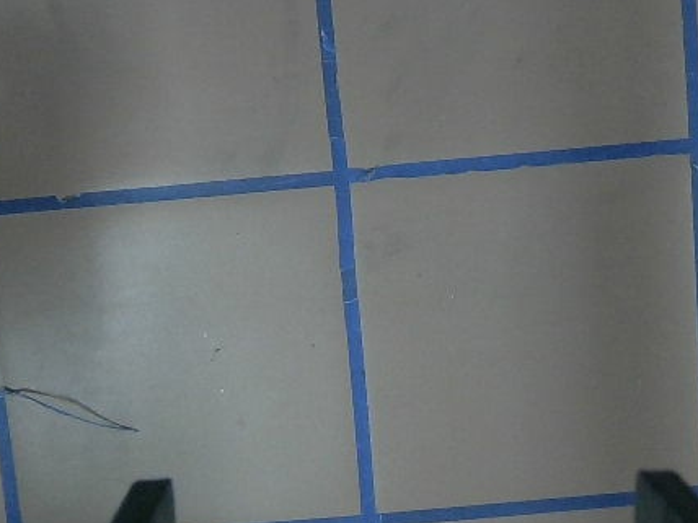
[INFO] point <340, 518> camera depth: 538 millimetres
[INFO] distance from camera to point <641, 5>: 490 millimetres
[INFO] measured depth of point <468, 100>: 498 millimetres
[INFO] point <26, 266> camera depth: 512 millimetres
